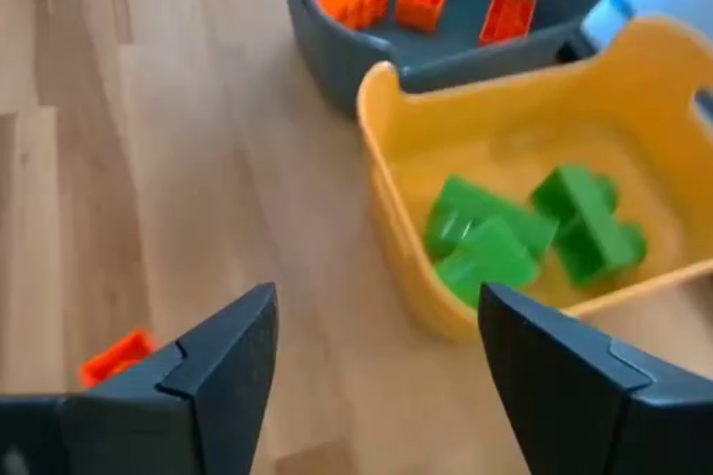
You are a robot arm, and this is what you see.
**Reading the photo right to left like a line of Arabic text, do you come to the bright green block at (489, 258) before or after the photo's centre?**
before

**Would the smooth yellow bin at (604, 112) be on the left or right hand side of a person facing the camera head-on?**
left

